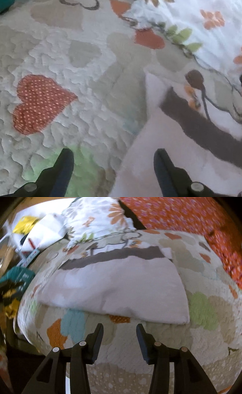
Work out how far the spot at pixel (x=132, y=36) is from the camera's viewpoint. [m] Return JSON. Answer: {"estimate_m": 0.396}
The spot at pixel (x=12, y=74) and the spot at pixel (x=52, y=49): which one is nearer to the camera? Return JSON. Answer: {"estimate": "spot at pixel (x=12, y=74)"}
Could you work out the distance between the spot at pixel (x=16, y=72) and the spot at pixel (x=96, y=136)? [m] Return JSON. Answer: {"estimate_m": 0.148}
